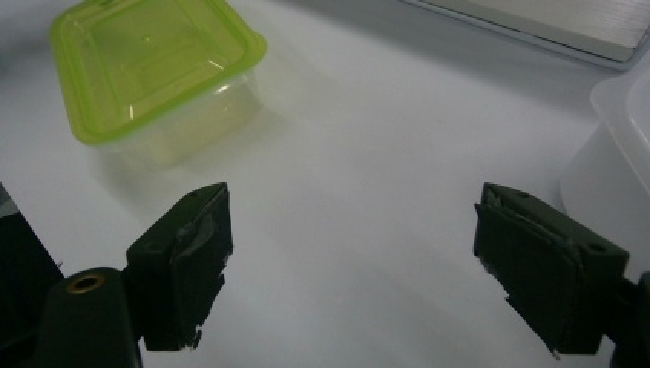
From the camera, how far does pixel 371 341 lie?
14.9 cm

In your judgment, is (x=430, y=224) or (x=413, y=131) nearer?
(x=430, y=224)

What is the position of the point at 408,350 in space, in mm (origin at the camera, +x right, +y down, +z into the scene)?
(37, 73, 145)

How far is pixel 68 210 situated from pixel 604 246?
0.263 metres

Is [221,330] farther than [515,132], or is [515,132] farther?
[515,132]

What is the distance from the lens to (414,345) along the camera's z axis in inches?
5.72

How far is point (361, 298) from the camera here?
0.519 ft

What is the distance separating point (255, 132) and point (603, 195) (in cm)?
18.3

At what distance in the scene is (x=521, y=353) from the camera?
138mm

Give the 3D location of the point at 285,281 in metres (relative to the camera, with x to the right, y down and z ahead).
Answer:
(-0.019, 0.049, 0.168)

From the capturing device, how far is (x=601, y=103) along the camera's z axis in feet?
0.392

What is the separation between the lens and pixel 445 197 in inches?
6.95

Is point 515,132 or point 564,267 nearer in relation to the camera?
point 564,267

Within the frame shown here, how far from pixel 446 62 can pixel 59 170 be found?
275 mm

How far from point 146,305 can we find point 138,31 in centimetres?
26.4

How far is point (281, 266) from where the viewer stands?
17.2 cm

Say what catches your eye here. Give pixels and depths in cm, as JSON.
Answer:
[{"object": "green-lidded box", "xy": [155, 63], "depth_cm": 24.9}]

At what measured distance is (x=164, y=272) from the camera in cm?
6.5
